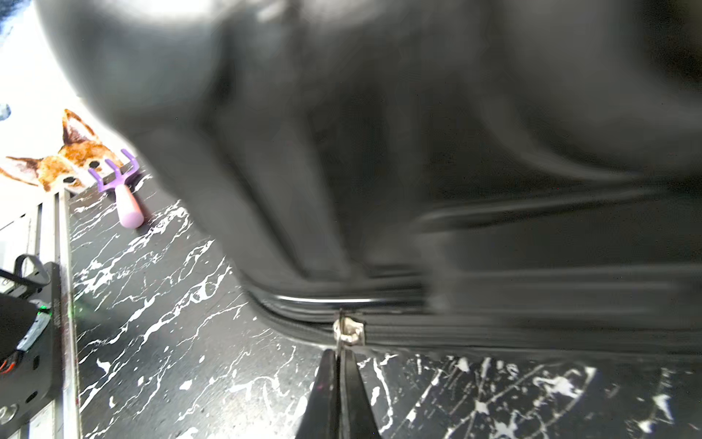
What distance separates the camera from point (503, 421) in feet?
0.49

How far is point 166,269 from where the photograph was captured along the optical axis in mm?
287

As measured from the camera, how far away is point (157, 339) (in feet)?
0.78

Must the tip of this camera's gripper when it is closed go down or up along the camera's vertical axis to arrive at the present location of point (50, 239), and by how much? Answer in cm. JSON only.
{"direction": "up", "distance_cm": 2.7}

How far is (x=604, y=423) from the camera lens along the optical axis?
140 mm

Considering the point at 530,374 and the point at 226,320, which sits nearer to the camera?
the point at 530,374

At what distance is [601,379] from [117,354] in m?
0.39

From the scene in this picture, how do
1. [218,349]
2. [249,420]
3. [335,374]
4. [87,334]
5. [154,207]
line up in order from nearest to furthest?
[335,374] → [249,420] → [218,349] → [87,334] → [154,207]

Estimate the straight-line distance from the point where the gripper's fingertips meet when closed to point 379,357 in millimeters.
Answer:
103

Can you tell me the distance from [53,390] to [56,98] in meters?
0.44

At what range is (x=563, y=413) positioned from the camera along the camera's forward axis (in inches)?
5.75

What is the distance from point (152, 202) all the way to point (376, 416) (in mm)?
400

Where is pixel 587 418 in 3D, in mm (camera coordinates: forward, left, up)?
(143, -144, -106)

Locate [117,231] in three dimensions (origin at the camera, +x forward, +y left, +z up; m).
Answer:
(0.350, 0.318, -0.012)

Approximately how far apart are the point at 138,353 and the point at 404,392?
0.808 ft

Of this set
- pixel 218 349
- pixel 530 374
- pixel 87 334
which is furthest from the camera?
pixel 87 334

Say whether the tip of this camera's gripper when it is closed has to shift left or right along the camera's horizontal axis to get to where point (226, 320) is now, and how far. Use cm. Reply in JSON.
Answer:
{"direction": "left", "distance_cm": 10.8}

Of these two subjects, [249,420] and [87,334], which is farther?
[87,334]

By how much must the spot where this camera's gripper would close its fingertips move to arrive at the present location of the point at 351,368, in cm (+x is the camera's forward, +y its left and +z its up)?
(-1.6, -0.3, 0.7)

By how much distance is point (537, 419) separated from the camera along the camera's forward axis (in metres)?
0.15

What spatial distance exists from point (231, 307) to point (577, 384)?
26.8 cm

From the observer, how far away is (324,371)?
0.256 ft

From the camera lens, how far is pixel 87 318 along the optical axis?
0.895 feet

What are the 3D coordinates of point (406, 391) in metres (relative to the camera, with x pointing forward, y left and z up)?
(0.169, -0.045, -0.108)

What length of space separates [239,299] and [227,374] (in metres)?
0.06

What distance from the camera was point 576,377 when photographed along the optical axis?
0.15m

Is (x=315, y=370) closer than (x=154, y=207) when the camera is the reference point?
Yes
